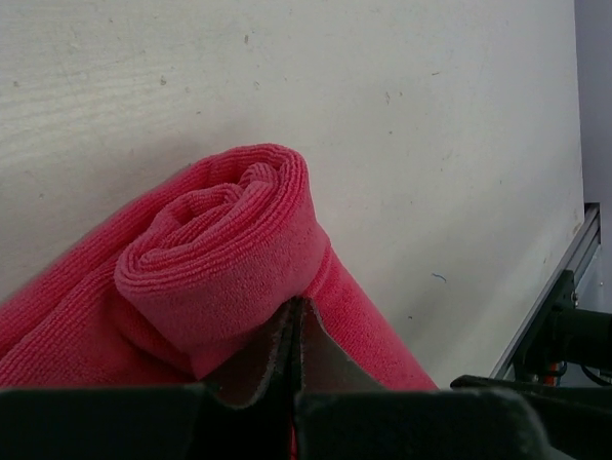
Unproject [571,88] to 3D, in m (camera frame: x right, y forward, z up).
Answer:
(0.356, 0.521, 0.189)

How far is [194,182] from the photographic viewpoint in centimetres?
14.5

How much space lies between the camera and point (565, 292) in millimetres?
491

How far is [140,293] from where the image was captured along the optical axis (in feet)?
0.370

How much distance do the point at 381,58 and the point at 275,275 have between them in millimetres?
167

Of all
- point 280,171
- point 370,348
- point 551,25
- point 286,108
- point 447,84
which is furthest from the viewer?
point 551,25

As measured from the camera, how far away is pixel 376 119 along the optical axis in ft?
0.761

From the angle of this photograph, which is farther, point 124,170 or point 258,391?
point 124,170

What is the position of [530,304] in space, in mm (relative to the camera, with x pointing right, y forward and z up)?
(254, 438, -84)

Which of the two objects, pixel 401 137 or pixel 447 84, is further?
pixel 447 84

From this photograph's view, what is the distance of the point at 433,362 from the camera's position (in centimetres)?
28.8

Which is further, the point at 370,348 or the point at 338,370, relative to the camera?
the point at 370,348

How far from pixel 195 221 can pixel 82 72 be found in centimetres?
5.9

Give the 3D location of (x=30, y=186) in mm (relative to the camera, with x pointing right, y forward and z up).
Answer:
(-81, 120, 13)

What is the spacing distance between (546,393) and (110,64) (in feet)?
0.658

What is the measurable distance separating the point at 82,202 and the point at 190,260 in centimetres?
4.4

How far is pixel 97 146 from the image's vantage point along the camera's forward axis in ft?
0.433

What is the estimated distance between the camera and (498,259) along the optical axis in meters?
0.368

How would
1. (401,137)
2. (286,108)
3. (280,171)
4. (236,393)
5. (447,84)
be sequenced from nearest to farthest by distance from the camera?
(236,393) < (280,171) < (286,108) < (401,137) < (447,84)

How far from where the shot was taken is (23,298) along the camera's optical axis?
0.117 meters

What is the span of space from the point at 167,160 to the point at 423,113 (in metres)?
0.184

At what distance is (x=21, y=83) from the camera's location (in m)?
0.118

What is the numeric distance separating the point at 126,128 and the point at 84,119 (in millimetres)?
13
